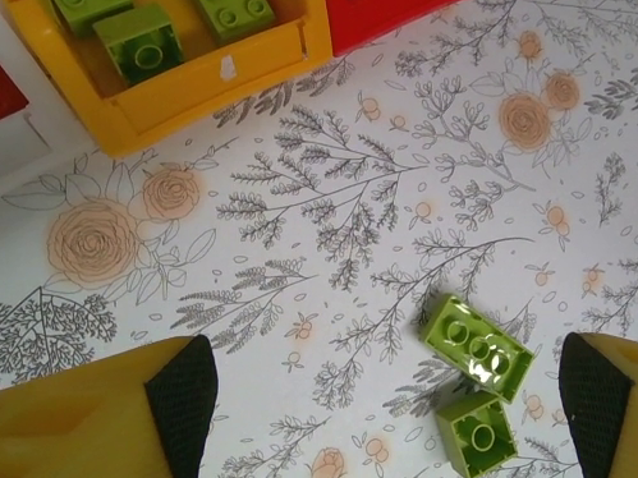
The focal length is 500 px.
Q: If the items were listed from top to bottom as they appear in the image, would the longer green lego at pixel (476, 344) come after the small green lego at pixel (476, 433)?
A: No.
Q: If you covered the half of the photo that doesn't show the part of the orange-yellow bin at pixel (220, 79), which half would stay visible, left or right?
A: Left.
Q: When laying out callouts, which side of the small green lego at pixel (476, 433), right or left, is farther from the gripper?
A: Right.
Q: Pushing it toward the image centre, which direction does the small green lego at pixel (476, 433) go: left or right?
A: Left.
